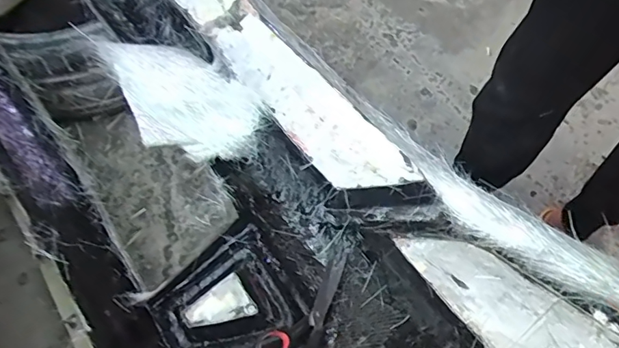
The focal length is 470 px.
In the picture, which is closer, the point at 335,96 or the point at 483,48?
the point at 335,96

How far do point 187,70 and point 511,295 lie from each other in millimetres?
610

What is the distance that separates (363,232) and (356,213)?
3.9cm

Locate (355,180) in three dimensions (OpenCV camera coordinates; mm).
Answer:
(67, 9, 686)

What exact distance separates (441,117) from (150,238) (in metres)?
0.714

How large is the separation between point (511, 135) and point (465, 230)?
0.516 feet

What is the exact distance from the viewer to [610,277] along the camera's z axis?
0.521m

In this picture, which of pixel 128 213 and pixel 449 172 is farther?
pixel 128 213

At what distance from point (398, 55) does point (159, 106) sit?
2.201ft

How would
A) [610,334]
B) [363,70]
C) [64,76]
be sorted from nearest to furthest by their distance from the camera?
[610,334] < [64,76] < [363,70]

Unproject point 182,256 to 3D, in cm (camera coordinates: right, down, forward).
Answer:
(-26.5, 17.2, 98.4)

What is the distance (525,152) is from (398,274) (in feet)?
1.008

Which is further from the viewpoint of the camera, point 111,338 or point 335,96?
point 335,96

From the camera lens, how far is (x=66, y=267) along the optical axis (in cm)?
64.4

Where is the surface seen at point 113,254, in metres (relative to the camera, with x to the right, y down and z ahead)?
(-0.307, 0.127, 0.739)

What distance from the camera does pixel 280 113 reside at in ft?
2.488

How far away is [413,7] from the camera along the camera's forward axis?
4.173 feet

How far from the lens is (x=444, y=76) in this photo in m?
1.164

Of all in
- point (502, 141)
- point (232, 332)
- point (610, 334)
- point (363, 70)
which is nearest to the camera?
point (610, 334)

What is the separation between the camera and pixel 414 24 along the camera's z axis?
1.247m

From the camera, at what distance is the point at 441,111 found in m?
1.120

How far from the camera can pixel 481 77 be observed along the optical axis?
3.817ft

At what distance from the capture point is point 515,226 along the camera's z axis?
0.624 meters
